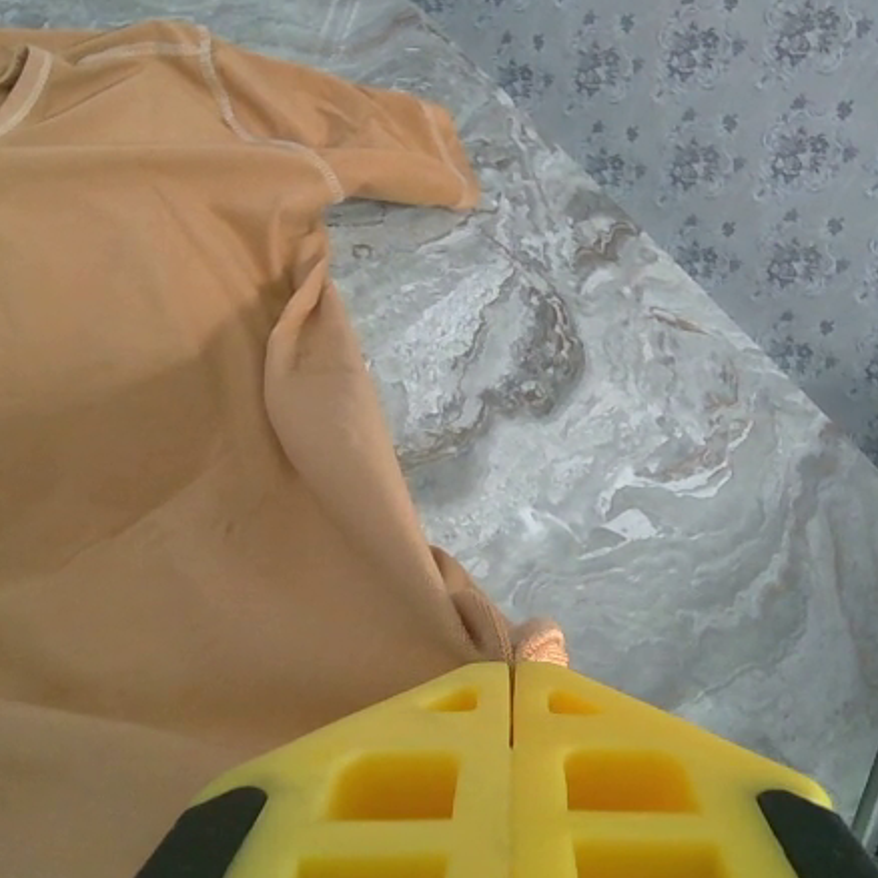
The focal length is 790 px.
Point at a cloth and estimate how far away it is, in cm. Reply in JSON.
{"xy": [139, 554], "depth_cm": 34.2}
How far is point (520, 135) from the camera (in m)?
0.617
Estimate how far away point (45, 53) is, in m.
0.451
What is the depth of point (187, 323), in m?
0.403
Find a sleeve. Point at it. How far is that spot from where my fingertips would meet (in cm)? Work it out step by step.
Where the fingertips would meet: at (510, 710), depth: about 9.3 cm
Sleeve: at (389, 143), depth: about 50.8 cm
Forward = object depth - fingertip depth = 50.8 - 9.3 = 41.5 cm
Right of the fingertips: about -7.2 cm
Down from the fingertips: about -21.0 cm
Total distance = sqrt(forward^2 + right^2 + down^2) = sqrt(41.5^2 + (-7.2)^2 + (-21.0)^2) = 47.1 cm
